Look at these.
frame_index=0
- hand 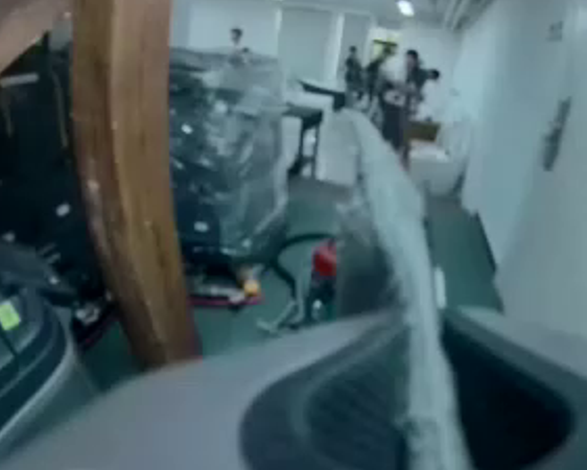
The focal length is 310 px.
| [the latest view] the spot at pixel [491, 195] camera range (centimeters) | 190 |
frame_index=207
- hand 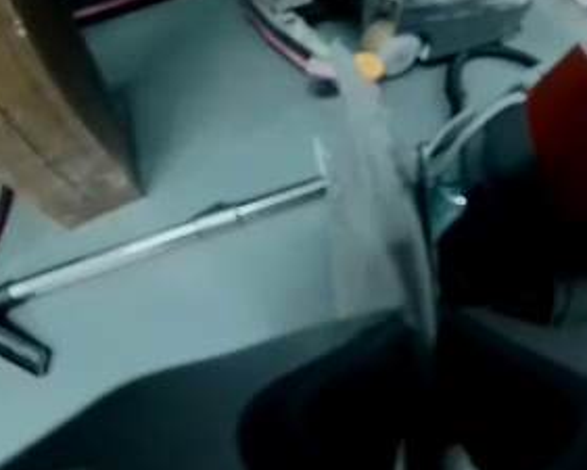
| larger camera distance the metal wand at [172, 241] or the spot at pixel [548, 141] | metal wand at [172, 241] |
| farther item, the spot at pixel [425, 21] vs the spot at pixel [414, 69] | spot at pixel [414, 69] |
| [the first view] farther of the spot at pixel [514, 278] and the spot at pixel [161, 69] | spot at pixel [514, 278] |
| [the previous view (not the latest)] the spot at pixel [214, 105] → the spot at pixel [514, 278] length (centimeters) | 152 |
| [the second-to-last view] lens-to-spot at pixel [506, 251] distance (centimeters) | 144 |
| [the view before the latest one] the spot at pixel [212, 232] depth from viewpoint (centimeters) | 140 |
